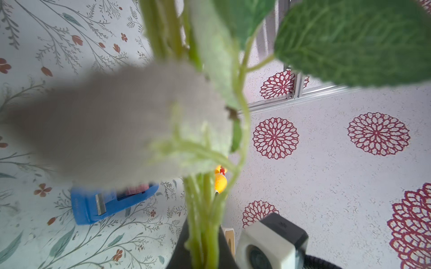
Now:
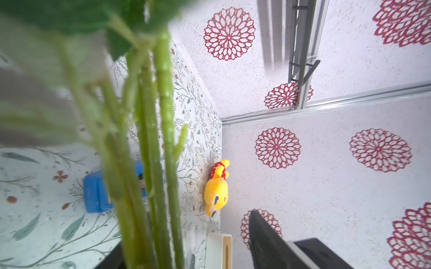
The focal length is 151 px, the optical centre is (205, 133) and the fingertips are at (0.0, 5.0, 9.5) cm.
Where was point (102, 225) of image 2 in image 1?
[95, 236]
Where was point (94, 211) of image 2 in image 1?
[84, 223]
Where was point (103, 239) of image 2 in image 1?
[98, 249]
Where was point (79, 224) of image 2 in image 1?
[69, 238]
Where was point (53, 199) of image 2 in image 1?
[37, 215]
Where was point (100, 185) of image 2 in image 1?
[88, 196]
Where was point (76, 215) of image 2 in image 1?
[65, 229]
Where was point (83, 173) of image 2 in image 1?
[70, 183]
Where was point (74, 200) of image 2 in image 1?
[61, 213]
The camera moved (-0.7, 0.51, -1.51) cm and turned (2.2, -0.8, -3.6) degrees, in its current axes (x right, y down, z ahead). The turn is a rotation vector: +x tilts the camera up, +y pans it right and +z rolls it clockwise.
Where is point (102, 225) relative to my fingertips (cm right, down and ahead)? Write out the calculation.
Same point in image 1: (95, 236)
Lens distortion: small
Without the rotation = (95, 236) rotated by (-2.2, 0.8, 3.6) degrees = (89, 236)
Shift in x = 89 - 102 = -13 px
Pixels from centre = 89 - 205 = -116 px
Depth = (focal length · move right - pixels from centre · move ahead) / shift = (151 · (-0.7) - (-116) · (-1.51)) / (-13) = (-105.7 - 175.16) / (-13) = -280.86 / (-13) = 21.6 cm
Right of the camera ≈ -14.7 cm
Down from the camera ≈ 12.5 cm
Offset = (right, down, depth) - fingertips = (-14.7, 12.5, 21.6) - (0.0, 5.0, 9.5) = (-14.7, 7.5, 12.1) cm
Would closing now pinch that exact spot? no
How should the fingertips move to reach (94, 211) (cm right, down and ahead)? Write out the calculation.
Same point in image 1: (84, 223)
Lens distortion: small
Without the rotation = (84, 223) rotated by (-2.2, 0.8, 3.6) degrees = (79, 222)
Shift in x = 79 - 94 = -15 px
Pixels from centre = 79 - 205 = -126 px
Depth = (focal length · move right - pixels from centre · move ahead) / shift = (151 · (-0.7) - (-126) · (-1.51)) / (-15) = (-105.7 - 190.26) / (-15) = -295.96 / (-15) = 19.7 cm
Right of the camera ≈ -14.5 cm
Down from the camera ≈ 9.6 cm
Offset = (right, down, depth) - fingertips = (-14.5, 9.6, 19.7) - (0.0, 5.0, 9.5) = (-14.5, 4.6, 10.2) cm
Would closing now pinch that exact spot? no
